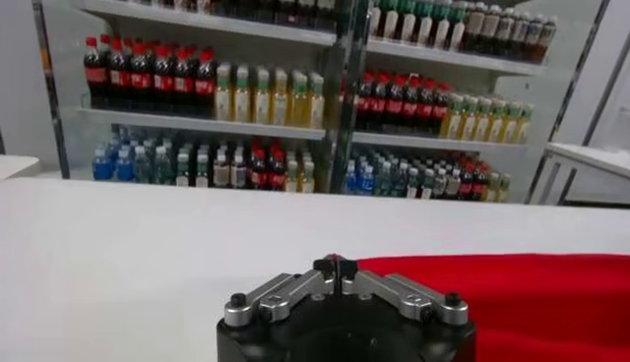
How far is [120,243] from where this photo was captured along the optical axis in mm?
357

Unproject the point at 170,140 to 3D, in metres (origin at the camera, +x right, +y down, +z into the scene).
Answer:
(-0.612, -0.195, 1.370)

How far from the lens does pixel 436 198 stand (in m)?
1.539

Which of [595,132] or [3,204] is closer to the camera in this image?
[3,204]

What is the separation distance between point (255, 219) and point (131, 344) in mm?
217

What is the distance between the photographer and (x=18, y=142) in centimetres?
170.1

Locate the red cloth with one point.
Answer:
(512, 294)

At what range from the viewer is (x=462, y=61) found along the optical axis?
1.337 metres

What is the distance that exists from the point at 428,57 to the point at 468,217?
0.998m

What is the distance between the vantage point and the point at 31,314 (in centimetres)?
26.1

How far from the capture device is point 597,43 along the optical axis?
2026 millimetres

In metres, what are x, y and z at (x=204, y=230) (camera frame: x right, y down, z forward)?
(-0.137, 0.055, 0.401)

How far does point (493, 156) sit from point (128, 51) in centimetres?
175.6

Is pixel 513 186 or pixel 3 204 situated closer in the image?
pixel 3 204

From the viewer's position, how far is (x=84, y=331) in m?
0.254

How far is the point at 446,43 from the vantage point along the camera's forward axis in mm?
1332

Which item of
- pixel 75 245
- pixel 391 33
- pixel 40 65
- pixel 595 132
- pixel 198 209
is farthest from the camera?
pixel 595 132

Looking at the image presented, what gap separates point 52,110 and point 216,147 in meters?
0.571
